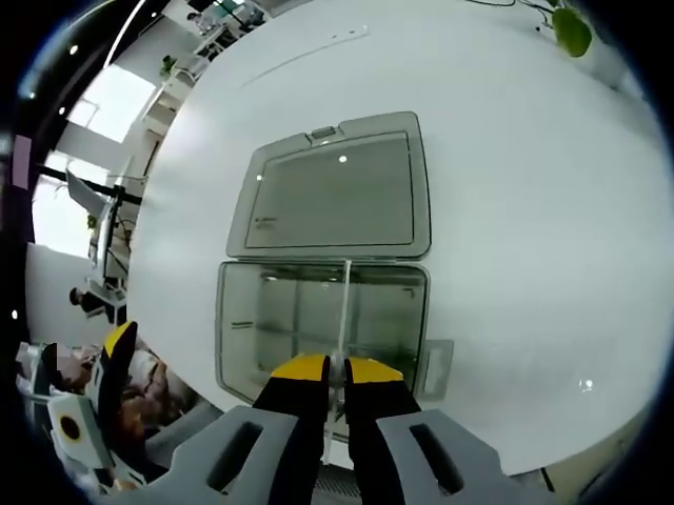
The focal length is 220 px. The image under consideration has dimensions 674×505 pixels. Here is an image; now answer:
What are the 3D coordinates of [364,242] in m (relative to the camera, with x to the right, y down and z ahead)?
(0.017, -0.009, 0.138)

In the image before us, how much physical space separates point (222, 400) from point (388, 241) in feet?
0.90

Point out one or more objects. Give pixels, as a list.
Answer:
- clear divider [345,306]

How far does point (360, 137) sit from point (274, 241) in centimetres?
10.8

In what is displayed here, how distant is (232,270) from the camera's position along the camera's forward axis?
17.6 centimetres

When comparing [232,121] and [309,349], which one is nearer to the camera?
[309,349]

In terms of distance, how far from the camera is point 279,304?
0.636 ft

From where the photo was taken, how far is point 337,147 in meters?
0.17

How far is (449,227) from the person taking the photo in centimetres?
14.6

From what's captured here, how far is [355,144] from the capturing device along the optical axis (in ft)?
0.52

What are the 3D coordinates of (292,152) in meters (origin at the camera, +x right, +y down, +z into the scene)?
(-0.042, -0.097, 0.186)

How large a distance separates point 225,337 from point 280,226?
0.11m

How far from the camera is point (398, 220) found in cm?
13.0

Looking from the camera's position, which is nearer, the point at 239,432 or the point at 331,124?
the point at 239,432

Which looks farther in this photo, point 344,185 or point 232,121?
point 232,121

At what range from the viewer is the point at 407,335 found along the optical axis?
5.75 inches

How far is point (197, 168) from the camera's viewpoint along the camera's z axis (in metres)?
0.32

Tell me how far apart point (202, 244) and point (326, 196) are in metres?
0.21
